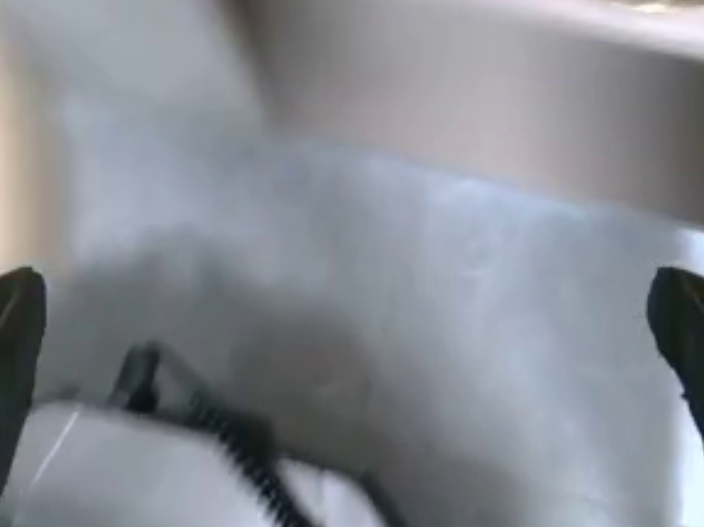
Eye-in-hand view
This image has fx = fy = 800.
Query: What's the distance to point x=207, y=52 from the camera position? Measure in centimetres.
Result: I'd say 49.1 centimetres.
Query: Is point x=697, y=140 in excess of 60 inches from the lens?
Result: No
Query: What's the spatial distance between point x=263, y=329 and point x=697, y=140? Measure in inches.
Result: Somewhere around 16.4 inches.
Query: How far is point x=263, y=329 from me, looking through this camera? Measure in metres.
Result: Approximately 0.791 metres.
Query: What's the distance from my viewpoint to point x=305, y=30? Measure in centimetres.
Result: Point x=305, y=30 sits about 70.2 centimetres away.
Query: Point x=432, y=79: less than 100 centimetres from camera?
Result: Yes
